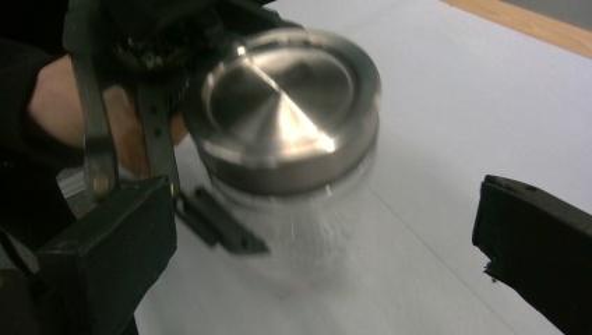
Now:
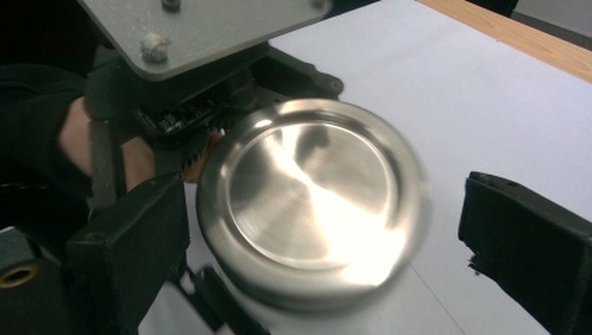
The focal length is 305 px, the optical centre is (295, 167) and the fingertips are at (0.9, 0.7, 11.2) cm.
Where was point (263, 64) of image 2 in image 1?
[229, 11]
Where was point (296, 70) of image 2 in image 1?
[260, 16]
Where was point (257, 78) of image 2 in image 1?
[226, 24]
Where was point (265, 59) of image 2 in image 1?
[228, 2]
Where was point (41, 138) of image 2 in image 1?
[8, 108]
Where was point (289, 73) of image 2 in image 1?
[255, 19]
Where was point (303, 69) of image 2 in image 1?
[267, 15]
